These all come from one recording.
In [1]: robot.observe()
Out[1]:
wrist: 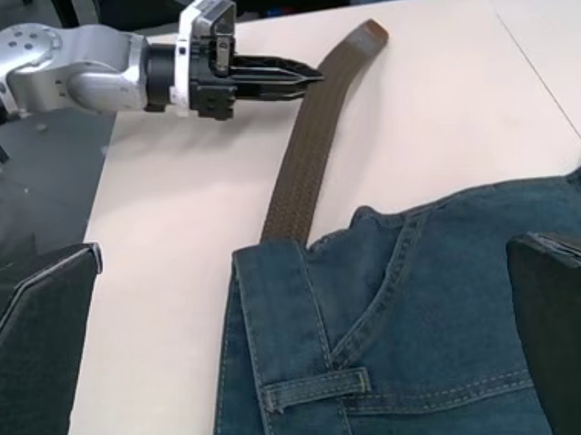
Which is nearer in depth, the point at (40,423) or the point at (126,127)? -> the point at (40,423)
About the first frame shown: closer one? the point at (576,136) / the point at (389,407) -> the point at (389,407)
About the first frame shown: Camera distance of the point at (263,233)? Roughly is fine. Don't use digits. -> sixteen inches
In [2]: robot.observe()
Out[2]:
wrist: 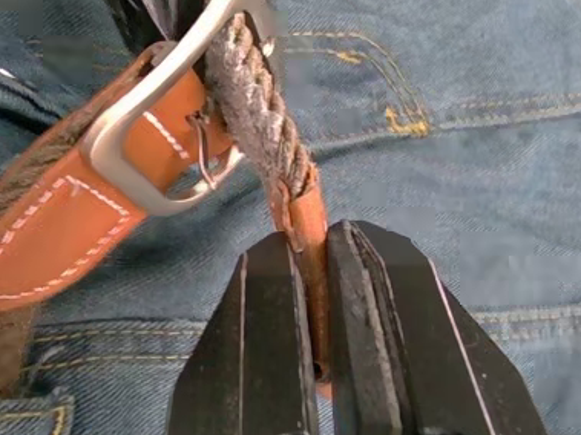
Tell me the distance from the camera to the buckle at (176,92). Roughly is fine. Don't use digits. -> four inches
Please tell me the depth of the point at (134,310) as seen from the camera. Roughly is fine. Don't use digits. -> seven inches
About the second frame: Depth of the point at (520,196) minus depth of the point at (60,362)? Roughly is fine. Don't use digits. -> three inches
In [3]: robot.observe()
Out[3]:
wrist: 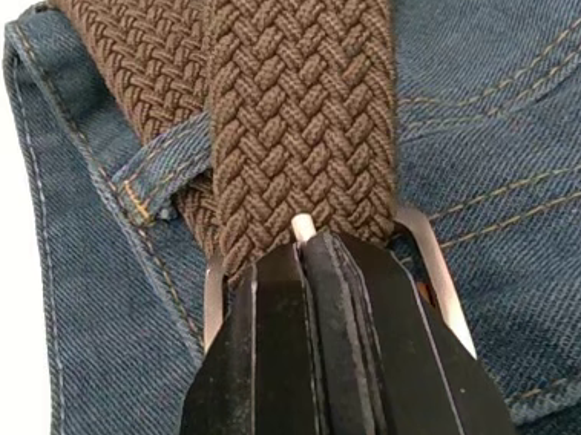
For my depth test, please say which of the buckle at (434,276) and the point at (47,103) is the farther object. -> the point at (47,103)
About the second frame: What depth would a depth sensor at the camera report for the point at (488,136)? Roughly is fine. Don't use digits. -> nine inches
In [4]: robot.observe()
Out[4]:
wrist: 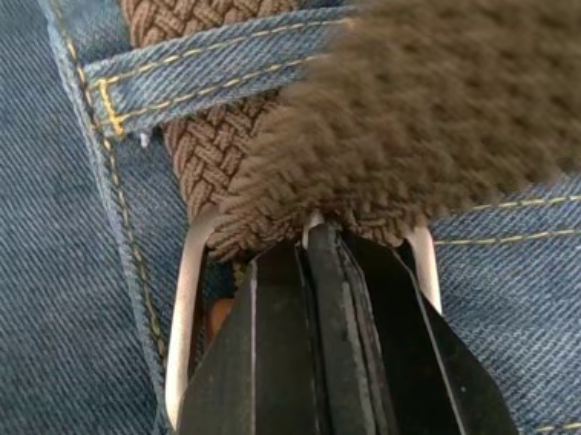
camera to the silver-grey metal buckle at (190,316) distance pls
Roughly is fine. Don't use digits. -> three inches
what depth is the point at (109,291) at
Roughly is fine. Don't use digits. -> four inches
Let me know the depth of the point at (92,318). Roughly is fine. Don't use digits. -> four inches
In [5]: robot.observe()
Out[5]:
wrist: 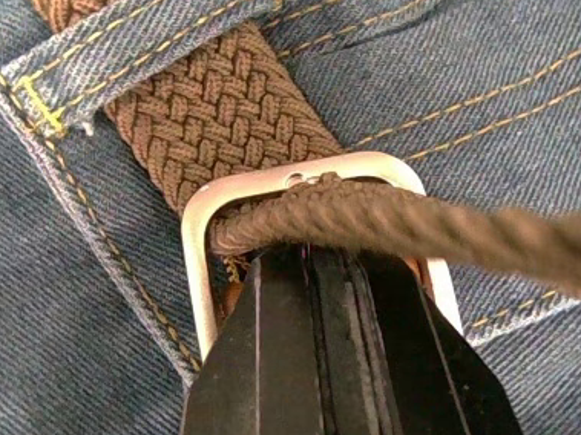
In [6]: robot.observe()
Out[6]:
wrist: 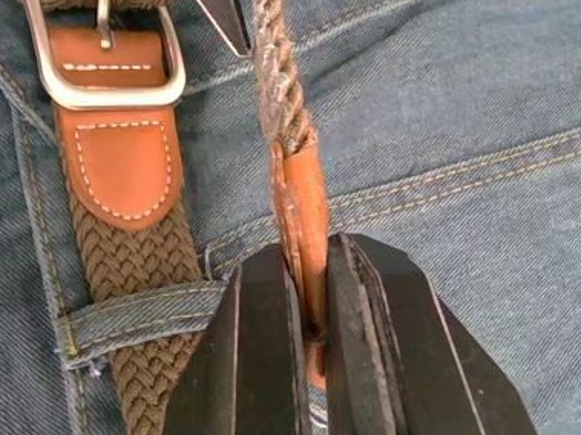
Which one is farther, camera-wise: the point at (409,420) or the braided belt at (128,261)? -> the braided belt at (128,261)
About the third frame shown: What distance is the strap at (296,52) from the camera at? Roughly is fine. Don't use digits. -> four inches
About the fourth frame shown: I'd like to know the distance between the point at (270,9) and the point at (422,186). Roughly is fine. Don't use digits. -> two inches
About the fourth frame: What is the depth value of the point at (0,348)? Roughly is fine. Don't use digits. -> four inches
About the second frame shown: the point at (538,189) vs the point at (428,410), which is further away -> the point at (538,189)
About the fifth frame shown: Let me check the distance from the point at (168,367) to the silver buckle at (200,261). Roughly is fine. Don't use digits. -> one inch
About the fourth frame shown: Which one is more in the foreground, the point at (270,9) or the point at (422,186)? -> the point at (422,186)
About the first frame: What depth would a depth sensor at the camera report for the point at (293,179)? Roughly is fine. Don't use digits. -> seventeen inches
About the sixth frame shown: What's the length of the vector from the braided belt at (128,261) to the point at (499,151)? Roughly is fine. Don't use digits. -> five inches
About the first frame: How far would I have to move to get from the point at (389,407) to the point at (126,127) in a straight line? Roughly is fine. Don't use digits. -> fifteen inches
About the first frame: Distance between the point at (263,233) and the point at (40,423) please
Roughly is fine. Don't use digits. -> thirteen inches
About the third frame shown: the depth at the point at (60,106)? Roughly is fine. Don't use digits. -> six inches
